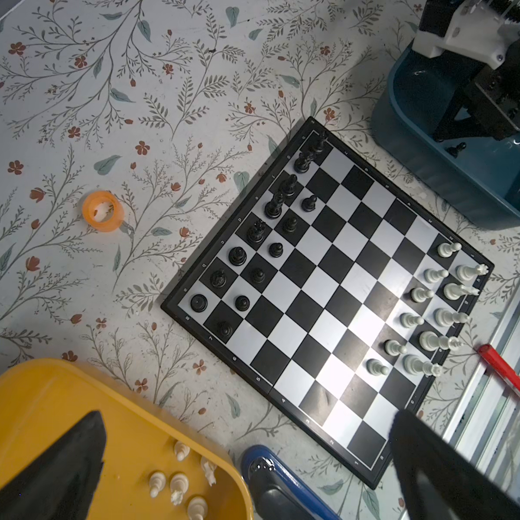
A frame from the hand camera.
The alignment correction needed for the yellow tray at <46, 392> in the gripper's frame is 8 inches left and 6 inches down.
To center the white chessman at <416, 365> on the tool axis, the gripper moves 7 inches right and 6 inches down.
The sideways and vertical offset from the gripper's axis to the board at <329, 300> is 4 inches right and 4 inches down.
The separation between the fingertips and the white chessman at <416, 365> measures 11 inches.
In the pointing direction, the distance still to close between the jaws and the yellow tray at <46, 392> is 6 inches.
